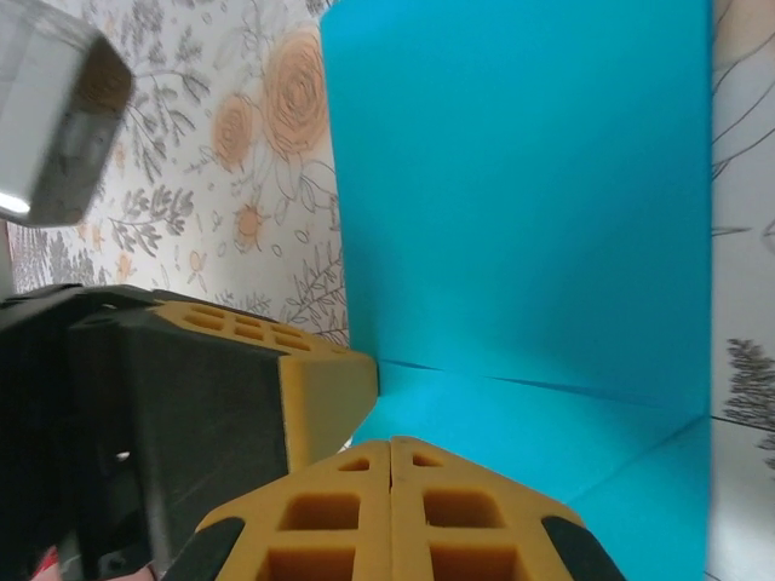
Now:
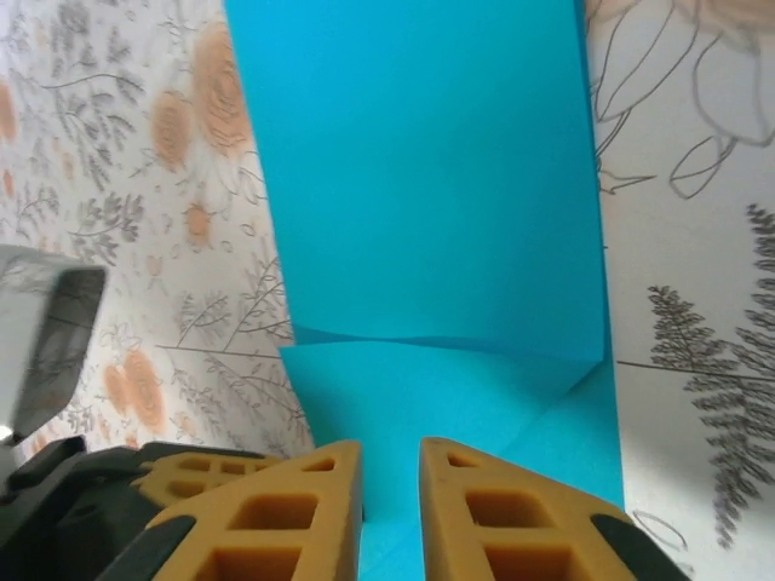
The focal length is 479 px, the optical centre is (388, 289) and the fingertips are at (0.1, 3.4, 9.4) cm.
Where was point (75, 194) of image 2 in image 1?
[124, 183]
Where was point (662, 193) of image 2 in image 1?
[753, 247]
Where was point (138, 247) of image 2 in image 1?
[182, 241]
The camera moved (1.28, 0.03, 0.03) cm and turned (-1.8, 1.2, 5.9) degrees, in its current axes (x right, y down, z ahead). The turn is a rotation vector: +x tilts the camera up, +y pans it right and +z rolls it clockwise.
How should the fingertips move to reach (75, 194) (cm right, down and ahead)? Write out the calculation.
In image 1: (124, 183)
Lens distortion: small
Without the rotation = (124, 183) rotated by (1.8, -1.2, -5.9) degrees = (98, 195)
Shift in x = 98 - 75 = 23 px
Pixels from centre = 98 - 388 = -290 px
Depth = (focal length * move right - pixels from centre * move ahead) / shift = (479 * 1.28 - (-290) * 0.03) / 23 = (613.12 - (-8.7)) / 23 = 621.82 / 23 = 27.0 cm
Right of the camera ≈ -17.9 cm
Down from the camera ≈ -5.5 cm
From the fingertips = (right, down, depth) - fingertips = (-17.9, -5.5, 27.0) - (0.1, 3.4, 9.4) = (-18.0, -8.9, 17.6) cm
If I closed now, would that point be between the fingertips? no
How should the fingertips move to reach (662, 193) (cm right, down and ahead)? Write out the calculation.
In image 1: (753, 247)
Lens distortion: small
Without the rotation = (753, 247) rotated by (1.8, -1.2, -5.9) degrees = (732, 196)
Shift in x = 732 - 662 = 70 px
Pixels from centre = 732 - 388 = 344 px
Depth = (focal length * move right - pixels from centre * move ahead) / shift = (479 * 1.28 - 344 * 0.03) / 70 = (613.12 - 10.32) / 70 = 602.8 / 70 = 8.6 cm
Right of the camera = (x - centre x) * depth / focal length = (662 - 388) * 8.6 / 479 = 4.9 cm
Down from the camera = (y - centre y) * depth / focal length = (193 - 289) * 8.6 / 479 = -1.7 cm
From the fingertips = (right, down, depth) - fingertips = (4.9, -1.7, 8.6) - (0.1, 3.4, 9.4) = (4.8, -5.1, -0.8) cm
If I closed now, would that point be between the fingertips? no
